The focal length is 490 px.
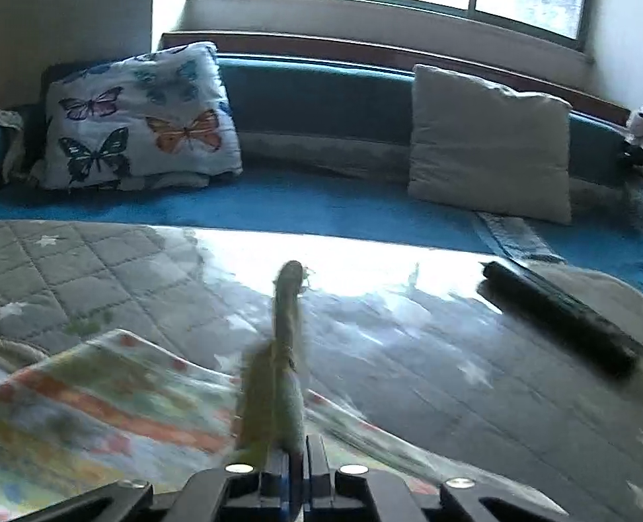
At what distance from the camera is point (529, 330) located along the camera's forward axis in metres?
0.367

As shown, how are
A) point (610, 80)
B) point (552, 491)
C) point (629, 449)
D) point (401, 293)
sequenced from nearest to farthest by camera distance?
point (552, 491), point (629, 449), point (401, 293), point (610, 80)

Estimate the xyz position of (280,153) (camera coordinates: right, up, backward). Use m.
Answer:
(-0.140, 0.380, -1.698)

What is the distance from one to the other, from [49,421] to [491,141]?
5.330 feet

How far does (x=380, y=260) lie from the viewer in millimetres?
438

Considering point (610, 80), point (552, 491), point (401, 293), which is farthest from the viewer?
point (610, 80)

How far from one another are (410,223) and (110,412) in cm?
124.4

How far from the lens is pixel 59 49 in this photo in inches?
65.43

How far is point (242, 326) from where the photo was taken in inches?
12.92

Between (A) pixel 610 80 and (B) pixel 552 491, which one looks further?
(A) pixel 610 80

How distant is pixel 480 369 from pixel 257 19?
2.310 m

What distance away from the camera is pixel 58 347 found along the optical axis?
28.4 cm

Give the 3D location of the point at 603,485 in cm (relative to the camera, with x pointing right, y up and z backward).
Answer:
(16.7, -12.3, -22.9)

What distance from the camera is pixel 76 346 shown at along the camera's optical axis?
267 mm

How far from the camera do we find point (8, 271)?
35.9 centimetres

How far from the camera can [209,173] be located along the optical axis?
147.3 cm

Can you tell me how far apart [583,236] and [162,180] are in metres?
1.357

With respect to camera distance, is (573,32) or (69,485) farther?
(573,32)

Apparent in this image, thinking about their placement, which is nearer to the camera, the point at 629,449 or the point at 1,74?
the point at 629,449

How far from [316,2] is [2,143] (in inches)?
61.86

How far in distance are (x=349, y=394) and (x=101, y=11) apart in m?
1.928

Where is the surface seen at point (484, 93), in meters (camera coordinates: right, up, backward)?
(0.562, 0.590, -1.565)

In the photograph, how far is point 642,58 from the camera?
5.920 ft
